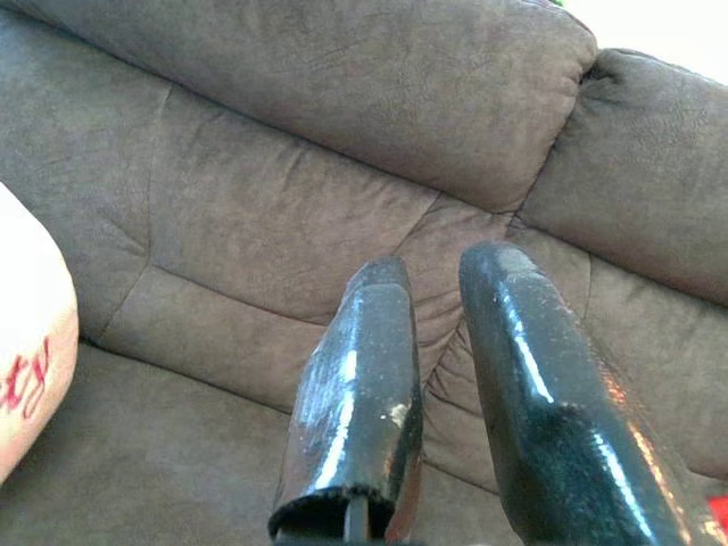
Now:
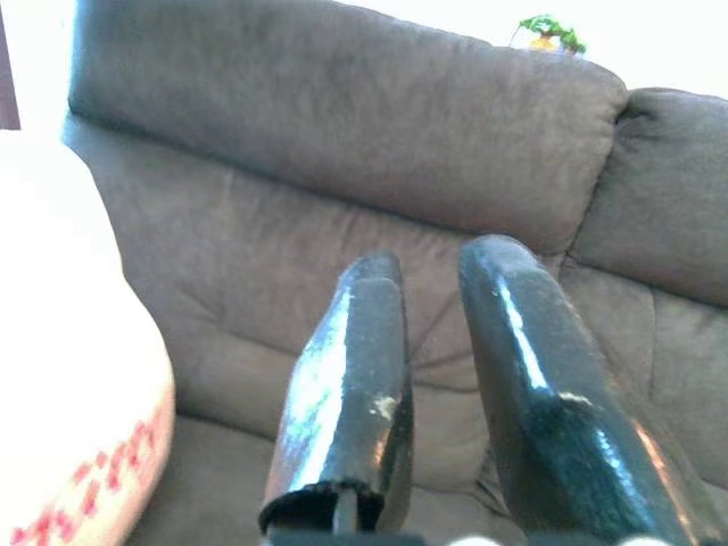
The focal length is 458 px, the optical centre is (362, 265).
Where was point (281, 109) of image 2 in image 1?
[225, 22]
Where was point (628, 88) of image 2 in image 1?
[598, 46]
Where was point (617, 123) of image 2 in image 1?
[581, 82]
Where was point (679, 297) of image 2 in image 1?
[615, 267]
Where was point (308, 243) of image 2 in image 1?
[248, 178]
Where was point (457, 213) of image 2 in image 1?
[409, 160]
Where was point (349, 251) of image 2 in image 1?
[292, 190]
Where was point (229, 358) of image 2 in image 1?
[155, 294]
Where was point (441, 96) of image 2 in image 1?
[404, 28]
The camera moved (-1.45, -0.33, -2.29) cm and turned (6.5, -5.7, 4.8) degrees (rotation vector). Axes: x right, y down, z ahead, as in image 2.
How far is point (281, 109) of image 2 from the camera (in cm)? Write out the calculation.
Same point in image 1: (225, 22)
Lens distortion: small
Without the rotation = (225, 22) rotated by (-6.5, 5.7, -4.8) degrees = (263, 99)
Shift in x = 263 - 281 = -18 px
Pixels from centre = 263 - 362 = -99 px
Depth = (focal length * move right - pixels from centre * move ahead) / shift = (458 * (-1.45) - (-99) * (-2.29)) / (-18) = (-664.1 - 226.71) / (-18) = -890.81 / (-18) = 49.5 cm
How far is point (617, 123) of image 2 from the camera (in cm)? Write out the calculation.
Same point in image 1: (581, 82)
Lens distortion: small
Without the rotation = (581, 82) rotated by (-6.5, 5.7, -4.8) degrees = (615, 113)
Shift in y = 113 - 123 = -10 px
Pixels from centre = 113 - 265 = -152 px
Depth = (focal length * move down - pixels from centre * move ahead) / shift = (458 * (-0.33) - (-152) * (-2.29)) / (-10) = (-151.14 - 348.08) / (-10) = -499.22 / (-10) = 49.9 cm
